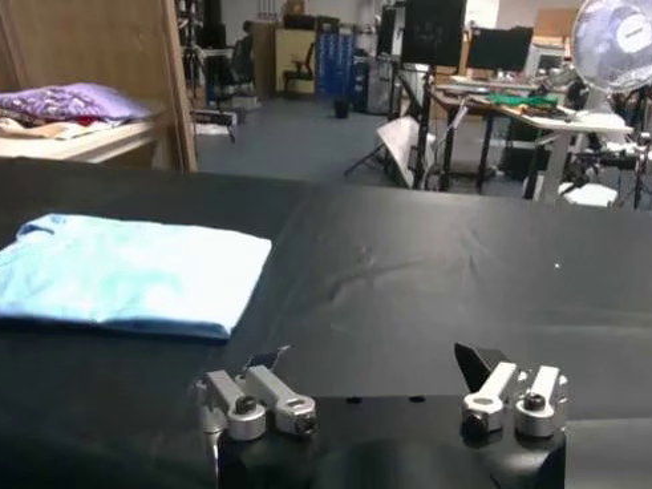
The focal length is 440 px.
farther target (the spot at x=607, y=366, the spot at x=623, y=33) ... The spot at x=623, y=33
distant one of the spot at x=89, y=319, the spot at x=328, y=141 ... The spot at x=328, y=141
closest between the spot at x=514, y=48 and the spot at x=588, y=76 ... The spot at x=588, y=76
the spot at x=214, y=158 z distance from camera ... 3.88 m
